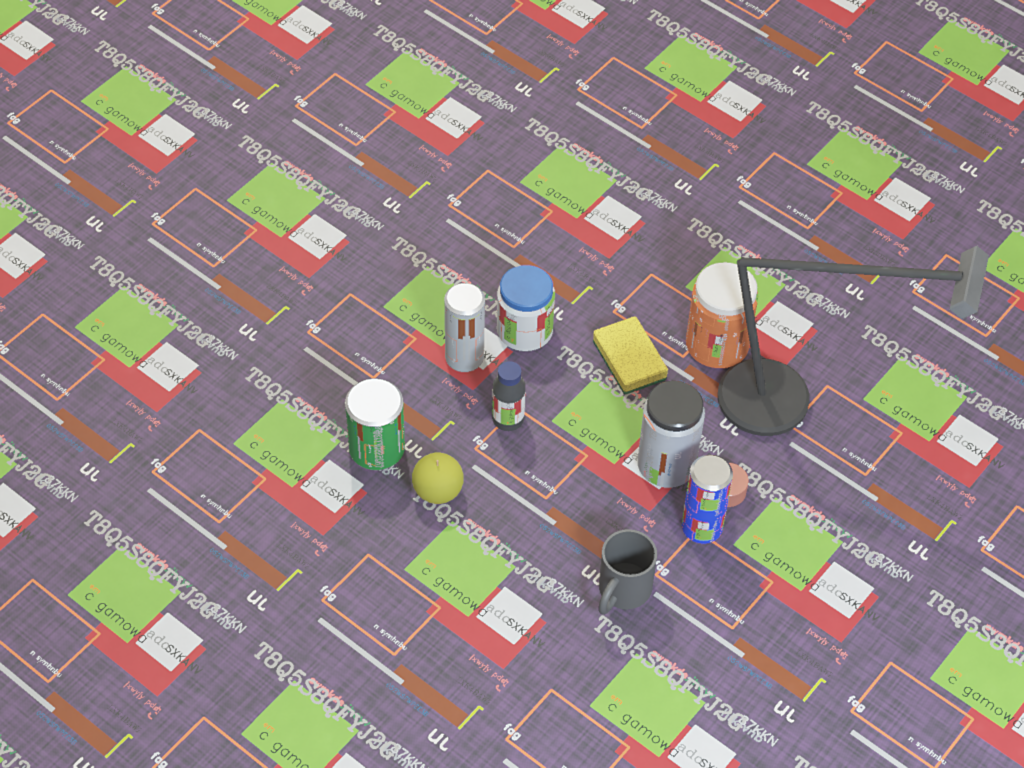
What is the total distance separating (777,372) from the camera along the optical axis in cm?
284.5

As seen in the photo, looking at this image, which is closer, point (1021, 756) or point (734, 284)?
point (1021, 756)

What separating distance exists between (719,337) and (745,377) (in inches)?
2.87

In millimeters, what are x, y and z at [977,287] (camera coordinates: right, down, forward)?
(556, -115, 2520)

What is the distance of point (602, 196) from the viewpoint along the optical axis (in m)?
3.044

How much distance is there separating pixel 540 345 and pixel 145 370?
21.08 inches

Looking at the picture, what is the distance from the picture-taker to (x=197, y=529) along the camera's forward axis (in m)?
2.703

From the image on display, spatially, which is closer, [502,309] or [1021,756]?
[1021,756]

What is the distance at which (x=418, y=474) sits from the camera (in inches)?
106.21

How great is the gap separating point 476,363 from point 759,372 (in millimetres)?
380

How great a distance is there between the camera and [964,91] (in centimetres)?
318.0

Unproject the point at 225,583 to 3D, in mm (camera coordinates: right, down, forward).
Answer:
(-361, 251, 2658)

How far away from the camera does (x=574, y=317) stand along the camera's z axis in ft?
9.564

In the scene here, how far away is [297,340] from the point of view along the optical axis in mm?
2883

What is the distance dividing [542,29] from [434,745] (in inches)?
47.82

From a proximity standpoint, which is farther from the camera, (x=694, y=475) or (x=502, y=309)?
(x=502, y=309)

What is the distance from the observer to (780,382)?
9.301ft

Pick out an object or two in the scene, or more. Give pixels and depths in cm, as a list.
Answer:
- bottle (508,397): 274.0 cm
- jar (719,317): 277.6 cm
